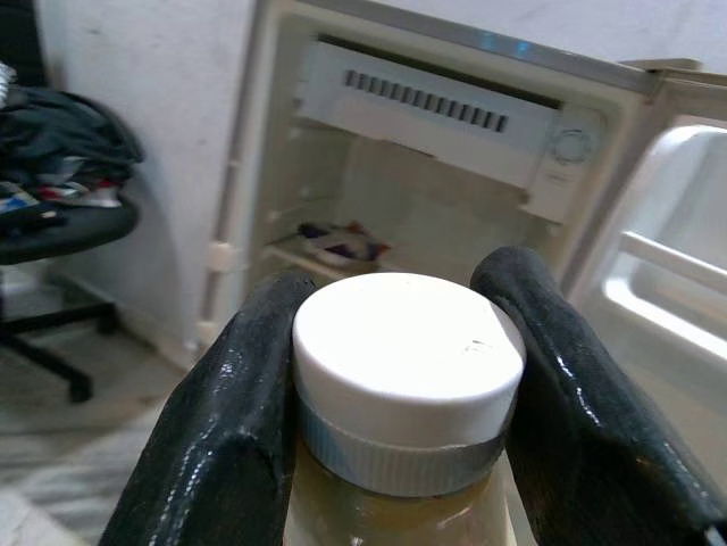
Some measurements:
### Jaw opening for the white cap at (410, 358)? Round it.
3 centimetres

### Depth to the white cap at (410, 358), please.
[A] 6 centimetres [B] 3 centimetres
[A] 6 centimetres

